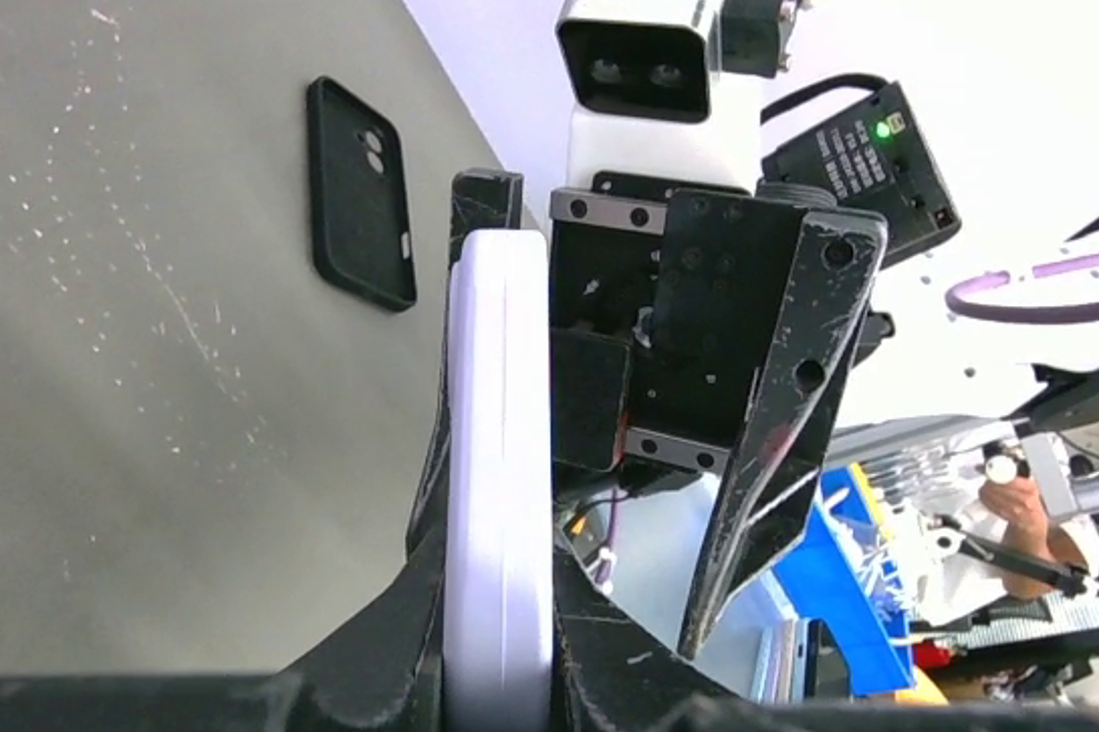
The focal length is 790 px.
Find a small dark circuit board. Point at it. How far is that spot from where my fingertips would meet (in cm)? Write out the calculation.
Where the fingertips would meet: pixel (497, 542), depth ~ 14.9 cm
Small dark circuit board: pixel (856, 160), depth ~ 27.3 cm
Ahead = object depth - fingertip depth = 27.3 - 14.9 = 12.4 cm
Right of the fingertips ~ 12.6 cm
Down from the fingertips ~ -11.7 cm
Straight-line distance = sqrt(ahead**2 + right**2 + down**2) = sqrt(12.4**2 + 12.6**2 + (-11.7)**2) = 21.2 cm
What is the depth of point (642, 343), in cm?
25.7
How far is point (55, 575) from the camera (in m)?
0.279
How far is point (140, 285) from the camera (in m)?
0.348
